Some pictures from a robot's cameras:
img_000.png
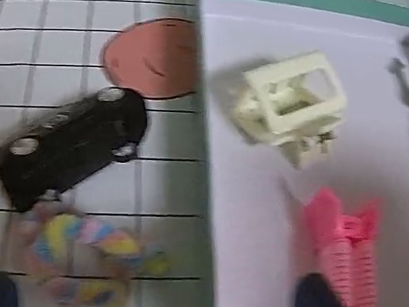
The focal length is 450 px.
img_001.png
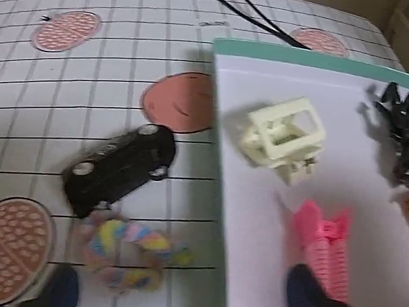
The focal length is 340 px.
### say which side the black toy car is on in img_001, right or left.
Left

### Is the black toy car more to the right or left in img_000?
Left

